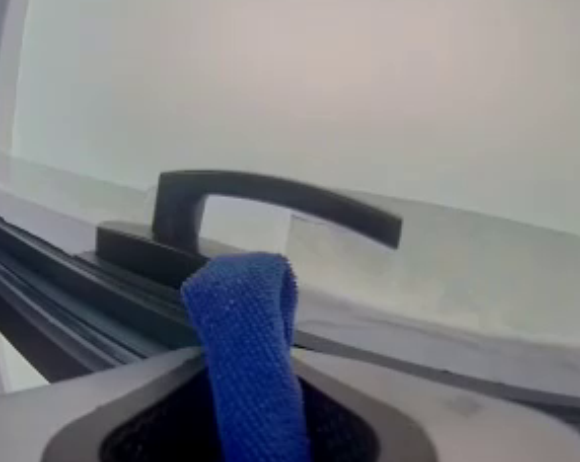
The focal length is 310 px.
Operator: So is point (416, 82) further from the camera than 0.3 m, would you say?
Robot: nope
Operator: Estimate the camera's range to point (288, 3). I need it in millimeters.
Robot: 146 mm
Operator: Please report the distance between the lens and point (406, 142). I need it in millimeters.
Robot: 141 mm
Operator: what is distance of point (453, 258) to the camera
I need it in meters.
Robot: 0.143 m
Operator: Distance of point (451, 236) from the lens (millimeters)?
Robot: 142 mm
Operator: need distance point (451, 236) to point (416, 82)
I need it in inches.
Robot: 3.0 in
